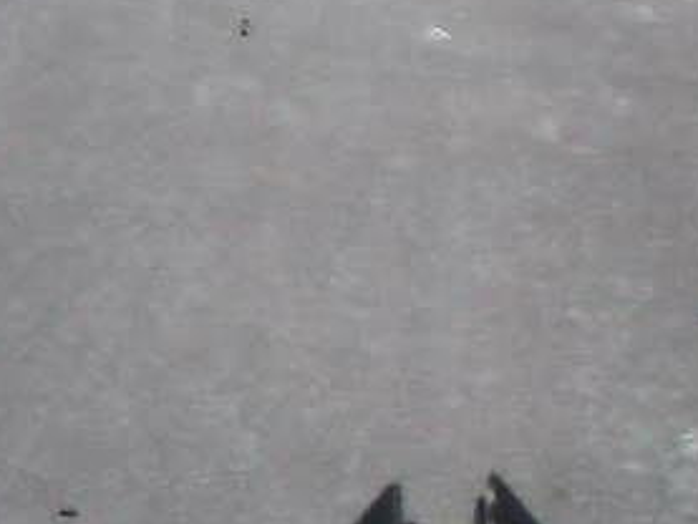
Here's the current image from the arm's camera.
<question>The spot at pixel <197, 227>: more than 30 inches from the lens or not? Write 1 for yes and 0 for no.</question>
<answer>0</answer>
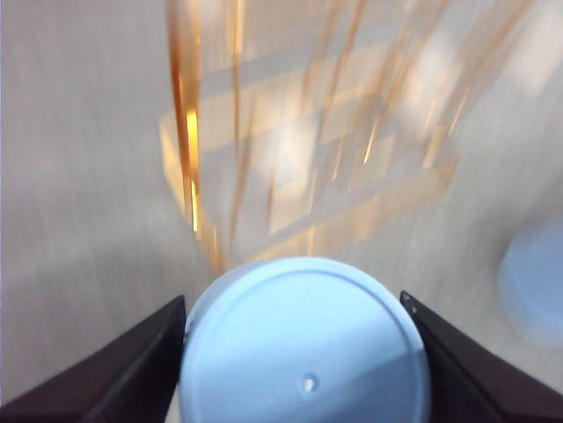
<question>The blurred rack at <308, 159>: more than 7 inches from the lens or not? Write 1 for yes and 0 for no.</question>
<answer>1</answer>
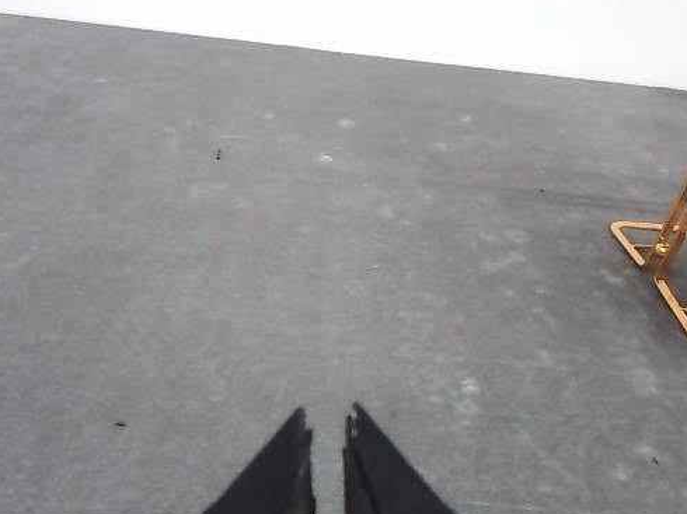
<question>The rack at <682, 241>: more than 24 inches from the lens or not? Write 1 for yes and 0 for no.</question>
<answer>0</answer>
